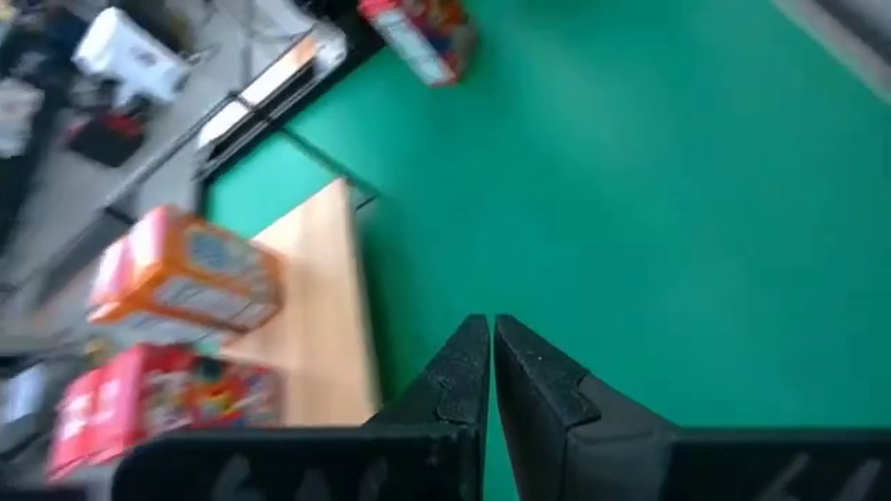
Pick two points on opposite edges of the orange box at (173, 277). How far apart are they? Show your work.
True size ≈ 15.4 cm
Edges: (104, 254), (273, 312)
Size in pixels = √((273 - 104)² + (312 - 254)²) = 179 px
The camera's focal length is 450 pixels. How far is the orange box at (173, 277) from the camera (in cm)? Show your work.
Distance = focal length · true size / size in pixels = 450 · 15.4 / 179 = 38.7 cm
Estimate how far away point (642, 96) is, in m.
0.36
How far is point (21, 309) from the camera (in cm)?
386.2
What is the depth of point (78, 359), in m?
2.81
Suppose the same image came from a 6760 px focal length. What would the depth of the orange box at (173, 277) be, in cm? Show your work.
Distance = focal length · true size / size in pixels = 6760 · 15.4 / 179 = 581.6 cm
